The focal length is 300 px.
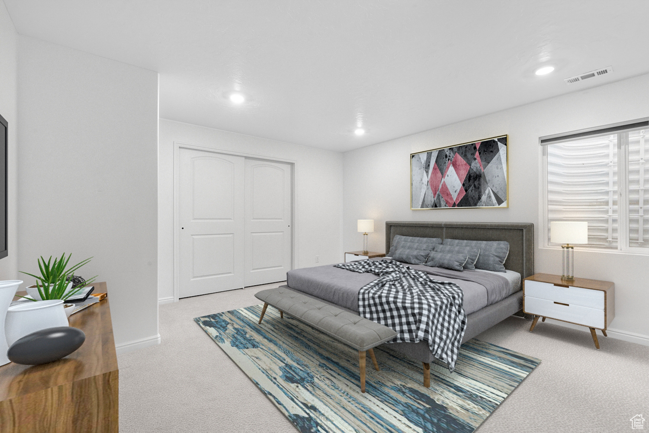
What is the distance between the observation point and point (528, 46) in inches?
89.8

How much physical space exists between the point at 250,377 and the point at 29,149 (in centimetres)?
232

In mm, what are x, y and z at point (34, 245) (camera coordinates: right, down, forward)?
(-2135, 214, 2207)

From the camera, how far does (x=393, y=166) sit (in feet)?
16.4

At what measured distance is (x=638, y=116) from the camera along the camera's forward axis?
2758mm

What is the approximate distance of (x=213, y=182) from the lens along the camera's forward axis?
4.51 metres

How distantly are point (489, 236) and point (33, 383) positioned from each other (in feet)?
13.4

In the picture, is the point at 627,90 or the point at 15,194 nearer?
the point at 15,194

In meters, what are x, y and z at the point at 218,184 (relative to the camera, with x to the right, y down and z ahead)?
(-1.62, -0.48, 4.56)

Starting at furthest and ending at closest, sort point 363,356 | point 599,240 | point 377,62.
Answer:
point 599,240, point 377,62, point 363,356

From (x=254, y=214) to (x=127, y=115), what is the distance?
8.52 ft

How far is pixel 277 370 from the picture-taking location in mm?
2295

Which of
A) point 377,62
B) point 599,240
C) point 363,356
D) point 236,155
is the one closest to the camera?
point 363,356

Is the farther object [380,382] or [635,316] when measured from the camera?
[635,316]

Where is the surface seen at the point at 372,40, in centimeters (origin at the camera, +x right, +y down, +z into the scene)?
(35, -130, 221)

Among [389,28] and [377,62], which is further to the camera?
[377,62]

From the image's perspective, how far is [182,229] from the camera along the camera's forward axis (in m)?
4.24

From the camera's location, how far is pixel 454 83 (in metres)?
2.92

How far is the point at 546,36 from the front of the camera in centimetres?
215

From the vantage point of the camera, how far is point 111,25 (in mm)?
2070

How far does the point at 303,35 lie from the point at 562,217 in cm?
328

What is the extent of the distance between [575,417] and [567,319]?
1.33 meters

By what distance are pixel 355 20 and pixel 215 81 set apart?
1547 mm
